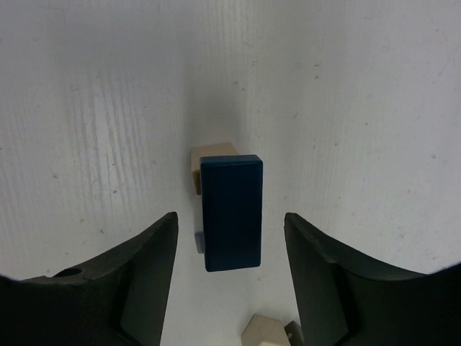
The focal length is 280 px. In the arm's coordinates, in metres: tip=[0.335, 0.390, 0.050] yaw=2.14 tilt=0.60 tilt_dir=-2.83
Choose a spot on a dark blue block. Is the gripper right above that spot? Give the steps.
Dark blue block: pixel (231, 211)
Where the gripper would land: (233, 211)
Error right in the image: about -0.002 m
Error up in the image: about 0.004 m
Image right, in the arm's axes = (cos(yaw), sin(yaw)) = (cos(2.14), sin(2.14)) = (-0.539, 0.842)
Image up, in the arm's axes = (-sin(yaw), cos(yaw)) = (-0.842, -0.539)
Move = error right * image right + error up * image up = -0.002 * (-0.539, 0.842) + 0.004 * (-0.842, -0.539) = (-0.002, -0.004) m
Goal = tip + move = (0.335, 0.390) + (-0.002, -0.004) = (0.333, 0.386) m
Distance to move = sqrt((-0.002)^2 + (-0.004)^2) = 0.004 m
Lined up (within 0.02 m)? 0.004 < 0.02, so yes
